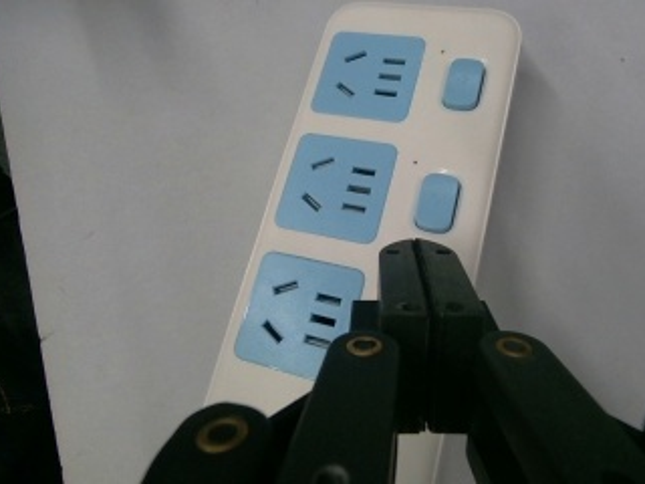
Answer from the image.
[INFO] object length the small blue switch at (442, 186): 1.8cm
[INFO] width across the small blue switch at (442, 186): 1.1cm
